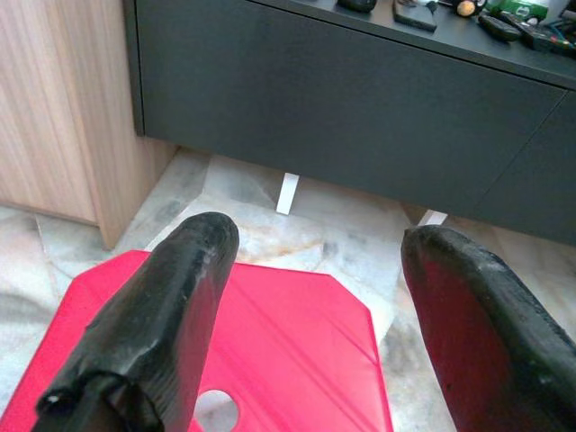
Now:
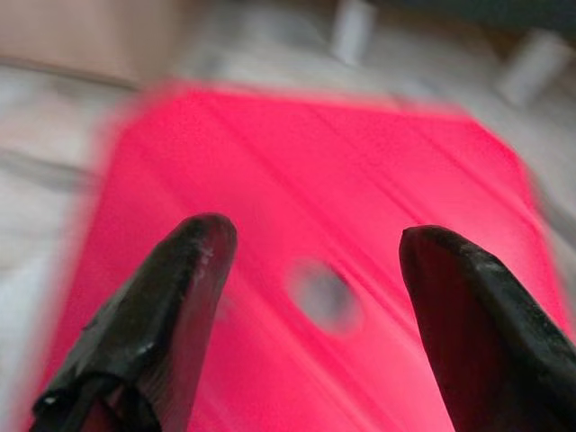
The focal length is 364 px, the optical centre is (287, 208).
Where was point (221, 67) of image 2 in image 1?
[180, 214]
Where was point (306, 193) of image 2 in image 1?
[218, 337]
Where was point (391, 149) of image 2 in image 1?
[281, 307]
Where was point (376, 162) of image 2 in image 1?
[270, 315]
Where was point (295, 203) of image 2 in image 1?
[209, 344]
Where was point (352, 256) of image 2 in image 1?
[244, 384]
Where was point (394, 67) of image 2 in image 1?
[326, 223]
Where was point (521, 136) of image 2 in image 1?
hidden
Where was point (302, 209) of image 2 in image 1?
[214, 348]
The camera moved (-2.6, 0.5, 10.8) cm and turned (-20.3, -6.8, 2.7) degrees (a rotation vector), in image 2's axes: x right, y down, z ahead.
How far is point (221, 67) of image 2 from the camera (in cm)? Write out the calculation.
Match in image 1: (180, 214)
Lens distortion: small
With the camera's turn undone = (180, 214) rotated by (20.3, 6.8, -2.7) degrees = (219, 86)
Shift in y = 86 − 67 = 19 px
Pixels from centre = 86 − 208 = -122 px
Depth = (focal length × move down − pixels from centre × move ahead) / shift = (364 × 0.5 − (-122) × 10.8) / 19 = (182 − (-1317.6)) / 19 = 1499.6 / 19 = 78.9 cm
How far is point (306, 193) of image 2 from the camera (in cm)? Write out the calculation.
Match in image 1: (218, 337)
Lens distortion: small
With the camera's turn undone = (218, 337) rotated by (20.3, 6.8, -2.7) degrees = (268, 204)
Shift in x = 268 − 306 = -38 px
Pixels from centre = 268 − 287 = -19 px
Depth = (focal length × move right − pixels from centre × move ahead) / shift = (364 × (-2.6) − (-19) × 10.8) / (-38) = (-946.4 − (-205.2)) / (-38) = -741.2 / (-38) = 19.5 cm
